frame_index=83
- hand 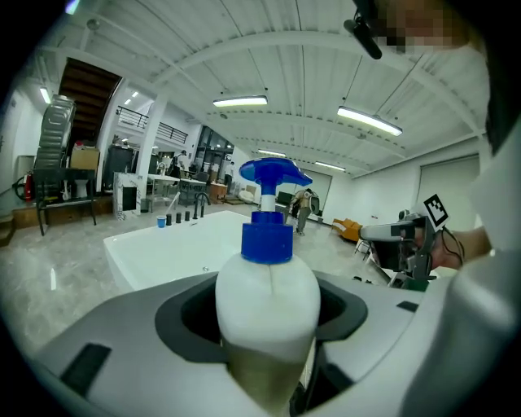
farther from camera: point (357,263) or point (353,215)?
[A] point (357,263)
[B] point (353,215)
[B]

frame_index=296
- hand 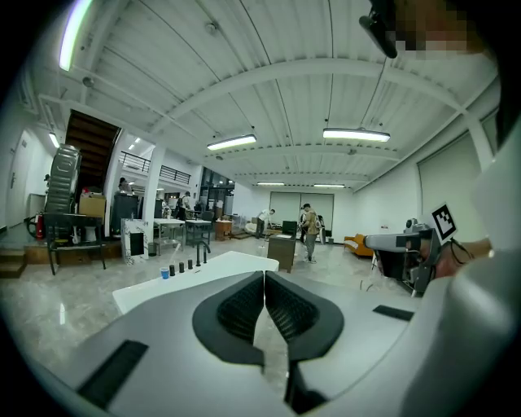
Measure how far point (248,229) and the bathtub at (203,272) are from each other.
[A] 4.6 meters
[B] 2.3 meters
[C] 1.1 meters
[A]

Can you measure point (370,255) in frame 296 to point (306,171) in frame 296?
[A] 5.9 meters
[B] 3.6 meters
[B]

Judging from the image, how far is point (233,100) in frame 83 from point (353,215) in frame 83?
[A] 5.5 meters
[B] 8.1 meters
[A]

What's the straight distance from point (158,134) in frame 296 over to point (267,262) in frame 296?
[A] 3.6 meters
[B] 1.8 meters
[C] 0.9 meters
[A]

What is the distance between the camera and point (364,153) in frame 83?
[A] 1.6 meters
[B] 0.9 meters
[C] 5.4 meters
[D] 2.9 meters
[D]

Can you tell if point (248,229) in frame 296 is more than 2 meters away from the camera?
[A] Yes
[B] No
[A]

